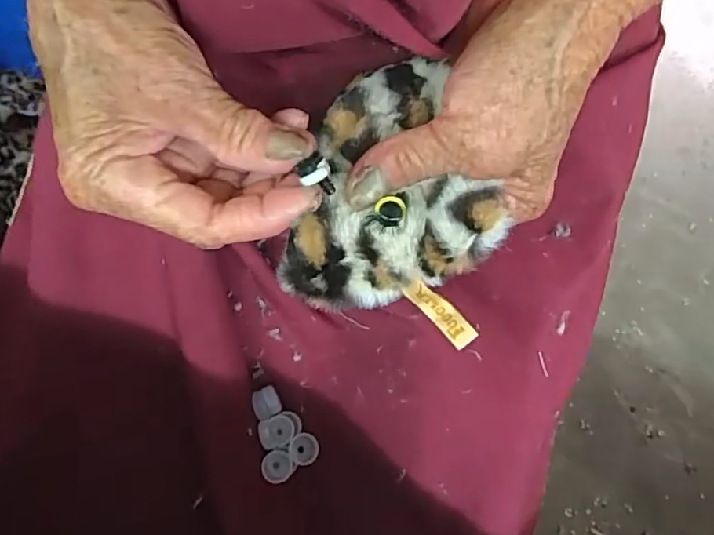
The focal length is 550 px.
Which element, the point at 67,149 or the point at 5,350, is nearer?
the point at 67,149

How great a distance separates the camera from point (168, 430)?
308mm

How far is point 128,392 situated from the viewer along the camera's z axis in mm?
308

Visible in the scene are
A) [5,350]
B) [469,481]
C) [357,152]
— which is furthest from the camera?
[5,350]

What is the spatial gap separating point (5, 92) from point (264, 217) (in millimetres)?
1029

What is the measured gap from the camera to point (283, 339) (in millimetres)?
323

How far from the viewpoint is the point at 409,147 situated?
0.209 meters

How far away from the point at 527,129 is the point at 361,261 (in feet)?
0.257

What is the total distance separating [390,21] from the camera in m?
0.185

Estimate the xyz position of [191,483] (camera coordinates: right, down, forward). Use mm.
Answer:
(-90, 118, 299)

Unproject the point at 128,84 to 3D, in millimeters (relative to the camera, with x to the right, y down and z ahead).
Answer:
(-77, -62, 185)

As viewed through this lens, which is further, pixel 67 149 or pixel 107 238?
pixel 107 238

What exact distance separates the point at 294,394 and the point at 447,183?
0.169m

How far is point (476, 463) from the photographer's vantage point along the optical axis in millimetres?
256

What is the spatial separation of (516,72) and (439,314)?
0.095m

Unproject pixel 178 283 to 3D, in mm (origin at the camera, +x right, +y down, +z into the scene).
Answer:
(-98, 9, 300)

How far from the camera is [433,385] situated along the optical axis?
0.265 metres

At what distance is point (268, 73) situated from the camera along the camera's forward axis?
255mm

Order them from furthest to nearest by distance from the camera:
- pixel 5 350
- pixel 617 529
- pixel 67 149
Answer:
pixel 617 529 → pixel 5 350 → pixel 67 149

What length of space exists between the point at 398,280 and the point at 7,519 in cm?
23.4

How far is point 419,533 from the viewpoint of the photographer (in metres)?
0.272

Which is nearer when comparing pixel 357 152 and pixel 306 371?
pixel 357 152

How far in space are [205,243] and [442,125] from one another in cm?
9.8
